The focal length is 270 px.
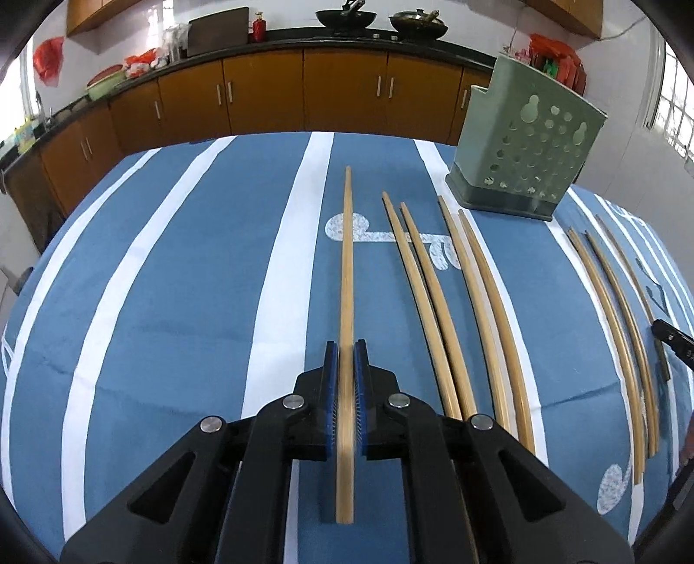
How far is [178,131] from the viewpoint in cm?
104.9

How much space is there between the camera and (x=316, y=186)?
224mm

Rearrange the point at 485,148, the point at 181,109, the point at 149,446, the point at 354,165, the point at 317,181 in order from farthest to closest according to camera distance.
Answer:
the point at 181,109, the point at 354,165, the point at 317,181, the point at 485,148, the point at 149,446

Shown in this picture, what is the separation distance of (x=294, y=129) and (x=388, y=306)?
130.7 centimetres

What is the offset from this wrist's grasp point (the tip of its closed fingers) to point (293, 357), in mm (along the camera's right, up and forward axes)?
(-26, -3, -2)

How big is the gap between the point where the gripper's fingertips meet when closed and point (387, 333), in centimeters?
2.5

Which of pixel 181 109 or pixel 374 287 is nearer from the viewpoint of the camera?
pixel 374 287

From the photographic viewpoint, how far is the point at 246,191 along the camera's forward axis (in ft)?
0.705

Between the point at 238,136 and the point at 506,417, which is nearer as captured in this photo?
the point at 506,417

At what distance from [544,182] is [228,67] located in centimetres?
132.5

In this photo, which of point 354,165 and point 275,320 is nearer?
point 275,320

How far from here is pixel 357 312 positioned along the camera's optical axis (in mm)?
147

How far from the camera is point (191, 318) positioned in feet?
0.446

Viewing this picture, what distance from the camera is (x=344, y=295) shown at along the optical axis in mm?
148

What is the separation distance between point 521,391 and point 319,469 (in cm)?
11.2

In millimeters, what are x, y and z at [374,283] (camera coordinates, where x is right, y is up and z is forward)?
(17, -1, 161)

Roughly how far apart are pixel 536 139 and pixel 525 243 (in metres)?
0.094

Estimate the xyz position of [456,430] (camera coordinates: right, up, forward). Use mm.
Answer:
(32, -44, 65)

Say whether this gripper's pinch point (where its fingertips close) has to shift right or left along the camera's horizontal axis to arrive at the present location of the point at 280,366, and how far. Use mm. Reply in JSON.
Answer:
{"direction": "left", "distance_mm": 32}

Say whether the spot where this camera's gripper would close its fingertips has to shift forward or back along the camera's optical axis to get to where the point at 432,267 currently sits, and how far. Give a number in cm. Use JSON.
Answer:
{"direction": "forward", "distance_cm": 3.6}

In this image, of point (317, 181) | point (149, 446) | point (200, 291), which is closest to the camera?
point (149, 446)

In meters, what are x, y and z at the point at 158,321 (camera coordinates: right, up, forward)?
(-0.114, -0.024, 0.132)

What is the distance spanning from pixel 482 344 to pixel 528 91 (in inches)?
7.28

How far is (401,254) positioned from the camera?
0.174 metres

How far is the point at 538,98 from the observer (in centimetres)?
12.6

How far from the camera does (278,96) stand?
1015 millimetres

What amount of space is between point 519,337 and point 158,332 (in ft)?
0.720
